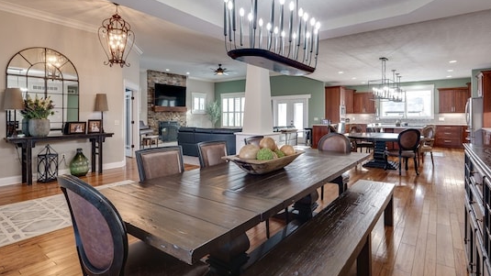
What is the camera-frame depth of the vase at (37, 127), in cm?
435.5
